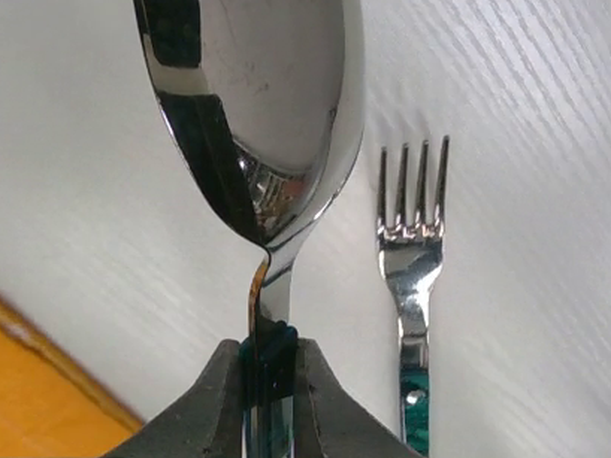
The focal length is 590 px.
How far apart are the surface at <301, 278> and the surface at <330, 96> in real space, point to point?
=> 0.121 m
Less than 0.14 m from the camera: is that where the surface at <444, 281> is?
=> No
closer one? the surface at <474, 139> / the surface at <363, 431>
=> The surface at <363, 431>
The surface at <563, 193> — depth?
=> 0.209 m
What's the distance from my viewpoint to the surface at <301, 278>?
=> 0.228 m
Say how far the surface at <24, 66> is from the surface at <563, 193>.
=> 0.189 m
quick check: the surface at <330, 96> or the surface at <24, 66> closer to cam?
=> The surface at <330, 96>
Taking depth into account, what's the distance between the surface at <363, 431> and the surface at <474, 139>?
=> 0.138 m
